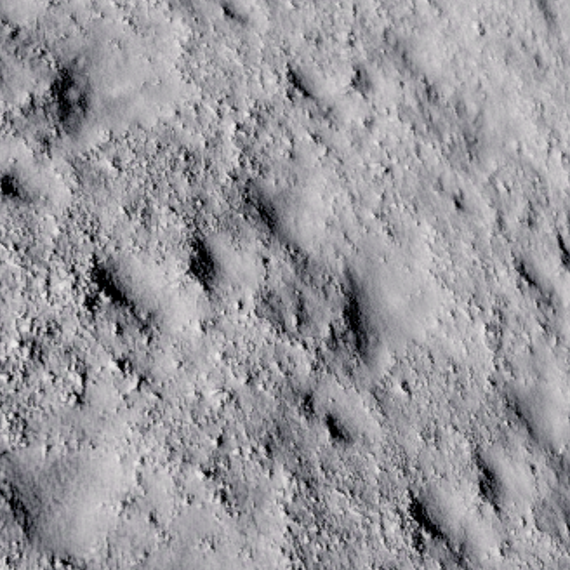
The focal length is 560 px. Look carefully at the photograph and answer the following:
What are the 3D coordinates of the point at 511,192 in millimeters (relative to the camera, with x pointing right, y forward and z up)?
(3471, 8901, 1345)

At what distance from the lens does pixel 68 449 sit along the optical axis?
465 centimetres

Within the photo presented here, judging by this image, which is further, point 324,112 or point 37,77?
point 324,112

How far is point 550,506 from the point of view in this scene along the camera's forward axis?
644 cm

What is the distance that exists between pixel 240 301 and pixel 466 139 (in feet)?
16.3

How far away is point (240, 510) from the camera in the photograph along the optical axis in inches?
195

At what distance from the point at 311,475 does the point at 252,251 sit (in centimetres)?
261

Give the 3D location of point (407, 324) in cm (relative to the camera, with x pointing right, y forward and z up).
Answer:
(151, 691, -53)

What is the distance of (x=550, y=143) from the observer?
9831 mm

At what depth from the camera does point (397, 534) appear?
5.47m

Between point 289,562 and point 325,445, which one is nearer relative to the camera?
point 289,562

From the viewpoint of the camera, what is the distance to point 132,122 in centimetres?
669

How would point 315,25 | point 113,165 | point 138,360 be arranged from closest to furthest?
point 138,360 → point 113,165 → point 315,25

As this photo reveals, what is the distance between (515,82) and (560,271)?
11.8ft

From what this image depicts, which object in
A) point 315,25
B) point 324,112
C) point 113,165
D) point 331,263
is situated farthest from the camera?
point 315,25

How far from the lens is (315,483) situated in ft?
17.7

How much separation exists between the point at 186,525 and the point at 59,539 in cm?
106

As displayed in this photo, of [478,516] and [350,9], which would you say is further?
[350,9]

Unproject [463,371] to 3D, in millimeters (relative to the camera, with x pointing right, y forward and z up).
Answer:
(2225, 6920, -1120)

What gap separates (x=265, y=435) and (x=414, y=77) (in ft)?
20.8

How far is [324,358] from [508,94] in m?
6.34

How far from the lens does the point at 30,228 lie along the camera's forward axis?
555 centimetres

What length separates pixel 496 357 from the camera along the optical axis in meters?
7.23
